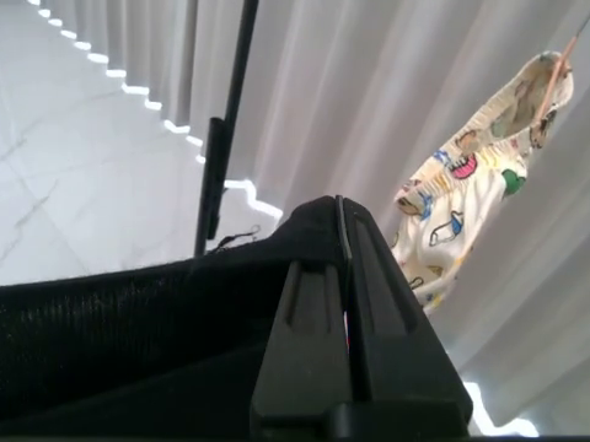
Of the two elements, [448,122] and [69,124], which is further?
[69,124]

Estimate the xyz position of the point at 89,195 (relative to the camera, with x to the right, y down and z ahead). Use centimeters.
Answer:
(-77.6, -9.6, 150.6)

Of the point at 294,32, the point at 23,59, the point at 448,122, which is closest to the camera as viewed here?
the point at 448,122

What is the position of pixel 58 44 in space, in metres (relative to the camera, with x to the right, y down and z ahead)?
(-1.313, -0.980, 2.205)

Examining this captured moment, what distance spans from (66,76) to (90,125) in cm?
44.5

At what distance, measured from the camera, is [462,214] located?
0.297 meters

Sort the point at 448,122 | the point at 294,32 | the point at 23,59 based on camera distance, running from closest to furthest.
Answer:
the point at 448,122 < the point at 294,32 < the point at 23,59

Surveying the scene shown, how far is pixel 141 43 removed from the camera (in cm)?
185.7

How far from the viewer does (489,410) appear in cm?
126.0

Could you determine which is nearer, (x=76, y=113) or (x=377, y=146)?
(x=377, y=146)

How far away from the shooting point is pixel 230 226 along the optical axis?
1564 mm

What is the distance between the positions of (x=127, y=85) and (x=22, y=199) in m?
0.888

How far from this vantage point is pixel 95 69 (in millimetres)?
2101

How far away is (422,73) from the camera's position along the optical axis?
1015 mm

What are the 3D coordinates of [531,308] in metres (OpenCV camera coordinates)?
(0.649, 0.241, 1.072)

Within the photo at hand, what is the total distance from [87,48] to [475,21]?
2103 mm

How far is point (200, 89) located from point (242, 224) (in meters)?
0.616

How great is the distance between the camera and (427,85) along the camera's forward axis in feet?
3.340

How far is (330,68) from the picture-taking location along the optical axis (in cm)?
120.0

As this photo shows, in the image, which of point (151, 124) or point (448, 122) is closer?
point (448, 122)

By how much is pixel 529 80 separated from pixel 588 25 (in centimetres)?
51.8

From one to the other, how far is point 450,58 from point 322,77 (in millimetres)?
416

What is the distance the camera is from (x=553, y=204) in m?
0.925
